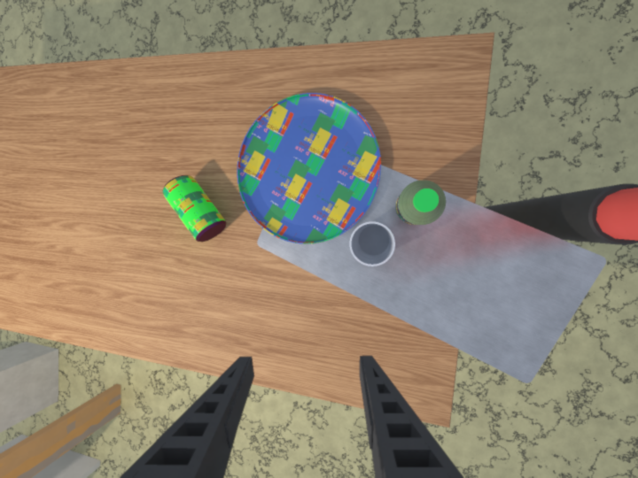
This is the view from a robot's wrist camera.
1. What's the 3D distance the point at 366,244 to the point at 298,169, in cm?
19.2 cm
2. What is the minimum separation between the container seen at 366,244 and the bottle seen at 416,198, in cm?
2.7 cm
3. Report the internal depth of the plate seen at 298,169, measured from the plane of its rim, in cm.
1.6 cm
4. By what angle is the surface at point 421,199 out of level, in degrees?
0°
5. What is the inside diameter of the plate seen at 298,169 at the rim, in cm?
26.9 cm
